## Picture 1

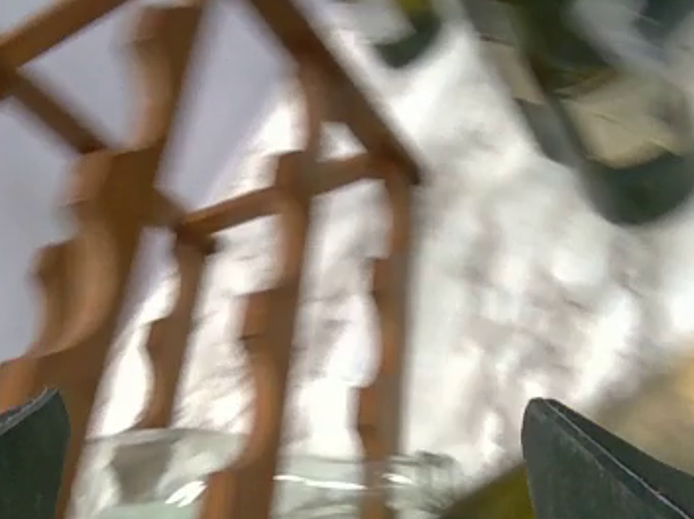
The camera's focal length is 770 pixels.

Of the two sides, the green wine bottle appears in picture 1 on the right.
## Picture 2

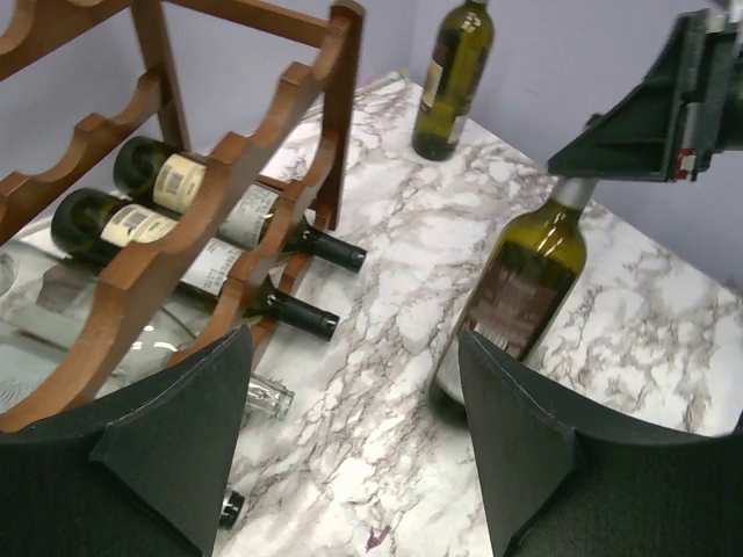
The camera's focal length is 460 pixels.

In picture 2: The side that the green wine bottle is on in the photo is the left.
